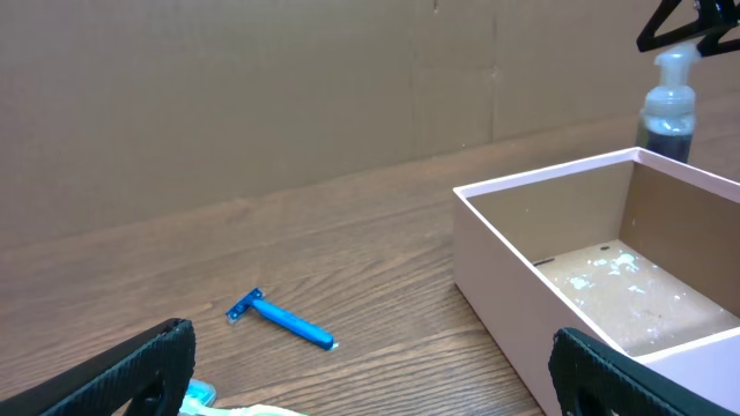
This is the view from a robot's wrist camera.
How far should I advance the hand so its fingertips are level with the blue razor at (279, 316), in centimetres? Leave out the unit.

18.9

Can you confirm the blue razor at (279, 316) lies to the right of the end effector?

no

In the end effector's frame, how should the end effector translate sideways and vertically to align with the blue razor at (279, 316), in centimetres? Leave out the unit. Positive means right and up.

(-8.2, -16.2)

